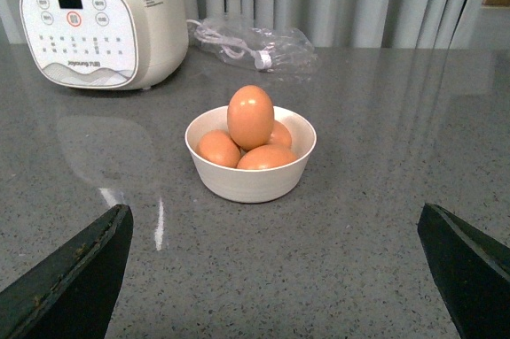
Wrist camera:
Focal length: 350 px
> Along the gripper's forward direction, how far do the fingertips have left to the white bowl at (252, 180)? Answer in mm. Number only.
151
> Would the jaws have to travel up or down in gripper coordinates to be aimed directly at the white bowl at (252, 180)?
down
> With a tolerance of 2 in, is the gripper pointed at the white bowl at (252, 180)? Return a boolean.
False
